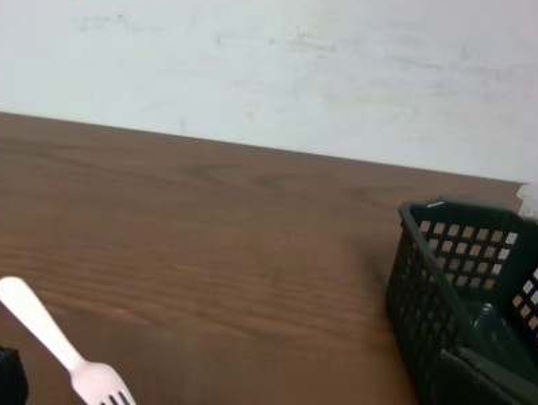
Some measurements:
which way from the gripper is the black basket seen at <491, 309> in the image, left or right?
Right

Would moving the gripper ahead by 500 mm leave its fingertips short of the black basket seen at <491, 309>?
No

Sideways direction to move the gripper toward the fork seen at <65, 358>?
Left

